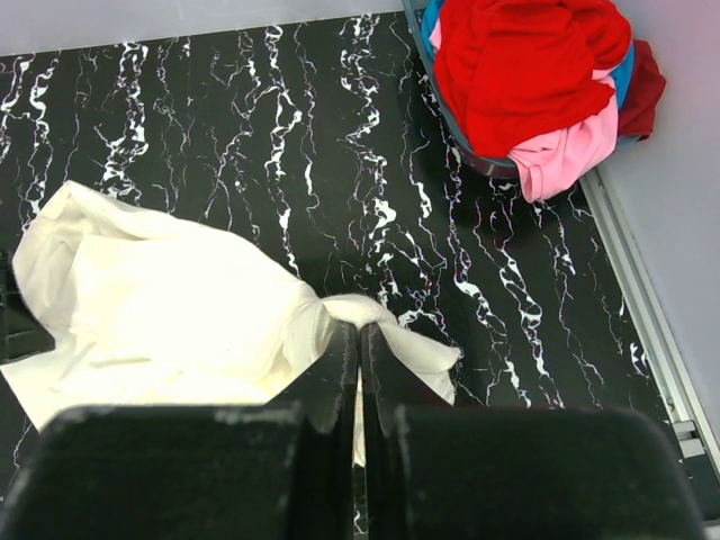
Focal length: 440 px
Q1. Tell me the distance between pixel (447, 93) and pixel (12, 230). (Unit: inches) Tell me briefly.
A1. My estimate is 22.3 inches.

Q2. If you measured from the camera, would pixel (447, 93) or pixel (97, 41) be closer? Tell me briefly.
A2. I'd say pixel (447, 93).

Q3. Where along the depth axis is pixel (196, 378), counting from the camera? (Unit: inches) Tell me briefly.
A3. 18.9 inches, roughly.

Q4. What's the camera's distance to pixel (179, 487)? (Unit: inches) Tell me briefly.
A4. 1.2 inches or so.

Q5. Estimate, in the real 3D scene, the distance from pixel (243, 185) to pixel (196, 378). (Unit: inches) Tell me briefly.
A5. Somewhere around 9.8 inches.

Q6. Find the real distance, not the image one, between pixel (97, 41) and pixel (302, 221). (Unit: inches) Tell me briefly.
A6. roughly 17.7 inches

